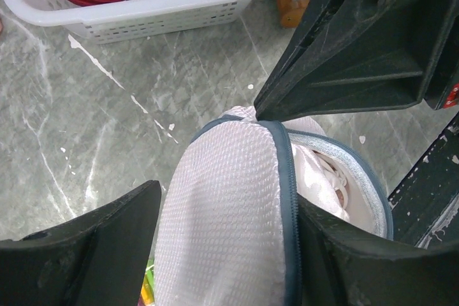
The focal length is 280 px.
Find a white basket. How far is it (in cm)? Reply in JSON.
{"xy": [148, 15], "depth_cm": 24.9}
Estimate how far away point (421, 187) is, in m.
0.349
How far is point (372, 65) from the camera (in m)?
0.121
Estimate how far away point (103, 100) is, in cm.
33.3
